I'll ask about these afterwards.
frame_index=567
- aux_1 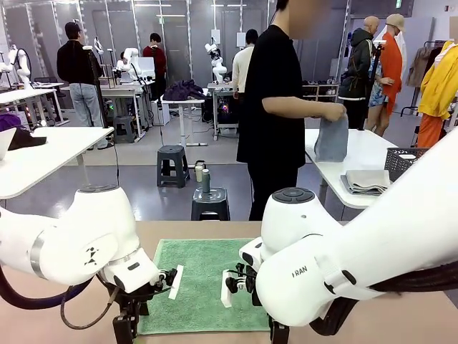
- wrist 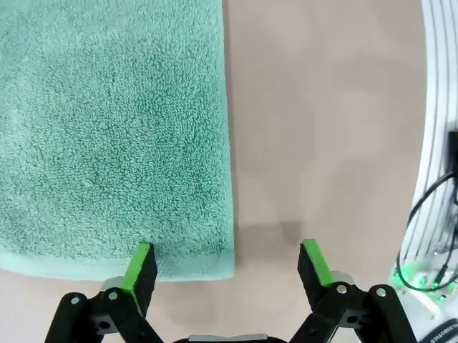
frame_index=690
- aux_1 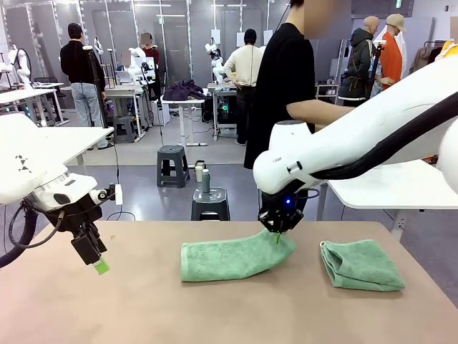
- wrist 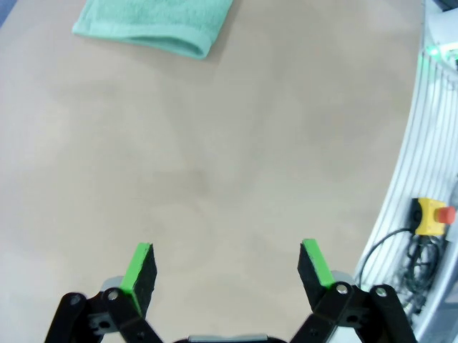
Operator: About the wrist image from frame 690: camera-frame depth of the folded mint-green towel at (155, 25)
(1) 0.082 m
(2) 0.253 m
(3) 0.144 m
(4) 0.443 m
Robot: (2)
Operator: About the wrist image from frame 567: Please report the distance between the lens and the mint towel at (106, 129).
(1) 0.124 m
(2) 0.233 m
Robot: (1)
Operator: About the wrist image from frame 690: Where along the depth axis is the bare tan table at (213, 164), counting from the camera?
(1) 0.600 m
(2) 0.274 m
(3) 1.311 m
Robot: (2)
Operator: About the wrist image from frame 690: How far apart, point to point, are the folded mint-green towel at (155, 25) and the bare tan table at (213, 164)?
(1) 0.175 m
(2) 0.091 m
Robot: (1)
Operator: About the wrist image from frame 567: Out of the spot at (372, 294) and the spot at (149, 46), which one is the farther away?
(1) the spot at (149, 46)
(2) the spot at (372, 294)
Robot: (1)
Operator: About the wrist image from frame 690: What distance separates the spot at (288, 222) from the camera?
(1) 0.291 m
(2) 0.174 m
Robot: (1)
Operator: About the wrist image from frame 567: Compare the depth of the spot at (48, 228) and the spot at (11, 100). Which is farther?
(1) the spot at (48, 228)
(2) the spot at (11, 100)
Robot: (1)
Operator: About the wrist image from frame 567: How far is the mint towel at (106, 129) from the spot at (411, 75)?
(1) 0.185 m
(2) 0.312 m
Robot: (1)
